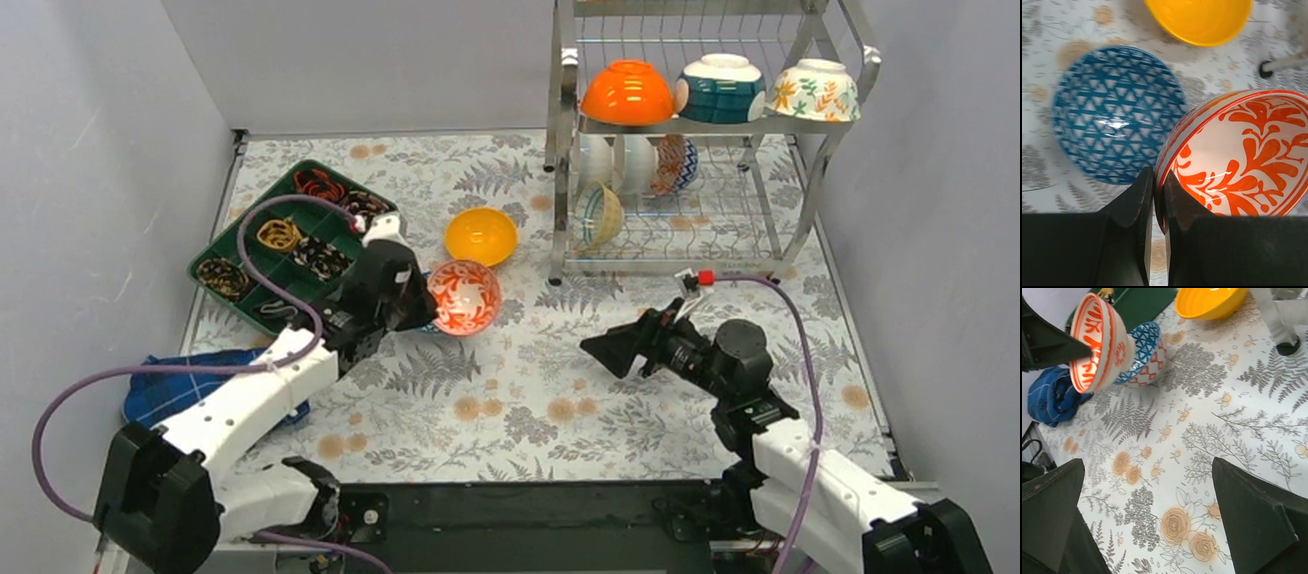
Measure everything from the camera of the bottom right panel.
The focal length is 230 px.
[request] Give the distance from the end effector fingertips to the rack at x=1287, y=346. (in cm) A rough figure will do.
[reply] 21 centimetres
